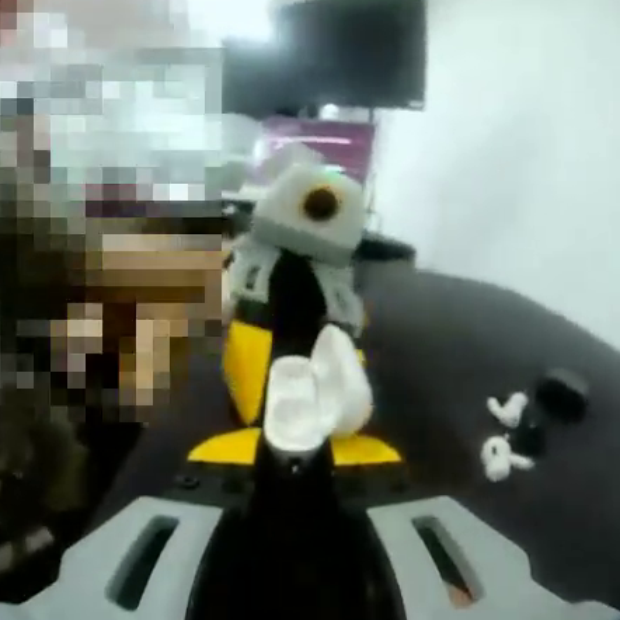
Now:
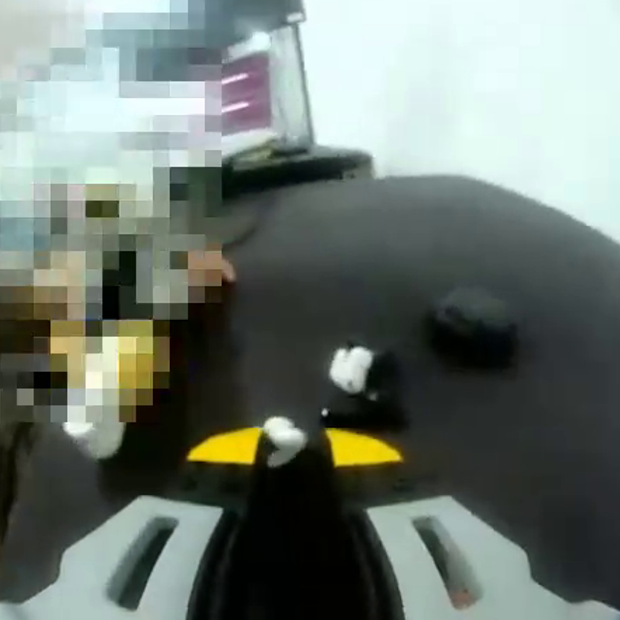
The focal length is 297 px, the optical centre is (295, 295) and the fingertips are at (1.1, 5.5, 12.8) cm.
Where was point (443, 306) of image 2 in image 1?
[551, 377]
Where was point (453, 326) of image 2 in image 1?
[561, 391]
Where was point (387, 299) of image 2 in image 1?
[500, 368]
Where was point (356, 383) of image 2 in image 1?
[517, 419]
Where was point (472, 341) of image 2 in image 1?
[568, 403]
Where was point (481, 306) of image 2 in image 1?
[575, 382]
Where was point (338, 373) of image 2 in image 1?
[499, 410]
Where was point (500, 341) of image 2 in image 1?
[581, 407]
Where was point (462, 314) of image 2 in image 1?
[565, 385]
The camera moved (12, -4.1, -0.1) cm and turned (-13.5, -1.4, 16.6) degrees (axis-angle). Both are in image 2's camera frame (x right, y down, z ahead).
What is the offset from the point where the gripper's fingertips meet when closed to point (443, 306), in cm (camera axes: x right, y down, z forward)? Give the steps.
Match in image 1: (551, 377)
Lens distortion: too large to triangulate
Depth ≈ 15.9 cm
Right of the camera ≈ 8.7 cm
Down from the camera ≈ 0.6 cm
From the fingertips = (right, down, depth) - fingertips = (8.7, 0.6, 15.9) - (1.1, 5.5, 12.8) = (7.6, -4.9, 3.1) cm
Would closing now pinch that exact spot? no
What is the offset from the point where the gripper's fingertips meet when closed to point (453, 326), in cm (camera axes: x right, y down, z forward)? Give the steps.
Match in image 1: (561, 391)
Lens distortion: too large to triangulate
Depth ≈ 14.9 cm
Right of the camera ≈ 8.9 cm
Down from the camera ≈ 1.7 cm
From the fingertips = (right, down, depth) - fingertips = (8.9, 1.7, 14.9) - (1.1, 5.5, 12.8) = (7.8, -3.8, 2.1) cm
Would closing now pinch that exact spot? no
